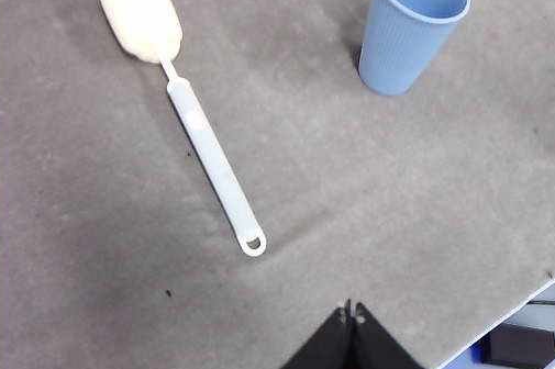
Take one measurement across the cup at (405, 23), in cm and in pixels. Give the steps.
Actual span ≈ 7.2 cm
Edges: (367, 16), (450, 33)
Span in the image = √((450 - 367)² + (33 - 16)²) = 85 px
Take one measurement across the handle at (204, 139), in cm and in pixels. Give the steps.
Actual span ≈ 16.5 cm
Edges: (175, 77), (258, 254)
Span in the image = √((258 - 175)² + (254 - 77)²) = 195 px
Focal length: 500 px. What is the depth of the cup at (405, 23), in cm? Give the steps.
Depth = focal length · actual span / span in the image = 500 · 7.2 / 85 = 42.4 cm
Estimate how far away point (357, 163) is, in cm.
45.2
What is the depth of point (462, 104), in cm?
51.7
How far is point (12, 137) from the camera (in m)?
0.384
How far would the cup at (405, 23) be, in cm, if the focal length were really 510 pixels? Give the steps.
Depth = focal length · actual span / span in the image = 510 · 7.2 / 85 = 43.2 cm
